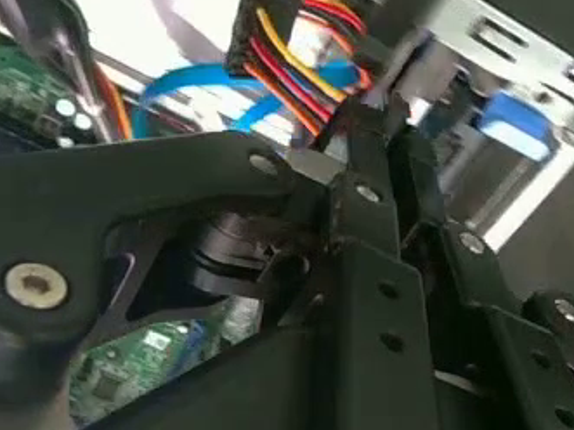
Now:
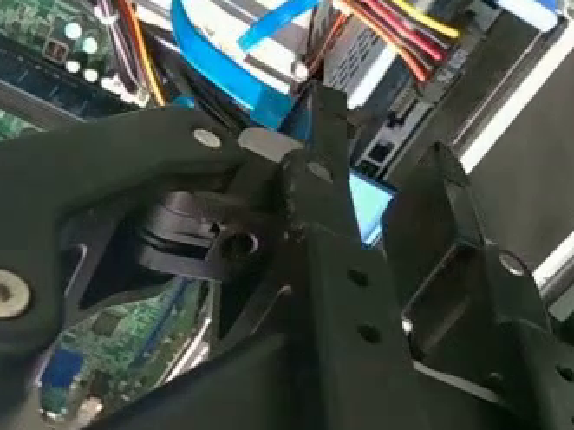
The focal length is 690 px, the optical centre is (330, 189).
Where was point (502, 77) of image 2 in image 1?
[492, 196]
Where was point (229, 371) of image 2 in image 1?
on the gripper
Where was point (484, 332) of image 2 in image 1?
on the gripper
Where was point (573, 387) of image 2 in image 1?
on the gripper
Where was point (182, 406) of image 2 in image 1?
on the gripper
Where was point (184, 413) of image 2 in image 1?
on the gripper
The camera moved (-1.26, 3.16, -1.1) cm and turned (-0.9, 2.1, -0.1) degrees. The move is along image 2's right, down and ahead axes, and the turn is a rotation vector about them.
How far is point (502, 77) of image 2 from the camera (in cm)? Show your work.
In image 1: (492, 196)
Lens distortion: small
With the camera's turn undone = (492, 196) rotated by (0.9, -2.1, 0.1) degrees = (466, 185)
Shift in y = 185 - 77 = 108 px
Pixels from centre = 185 - 189 = -4 px
Depth = (focal length * move down - pixels from centre * move ahead) / shift = (690 * 3.16 - (-4) * (-1.1)) / 108 = (2180.4 - 4.4) / 108 = 2176 / 108 = 20.1 cm
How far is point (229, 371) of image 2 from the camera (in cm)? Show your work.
In image 1: it moves with the camera, so can't triangulate
Estimated depth: about 7.9 cm
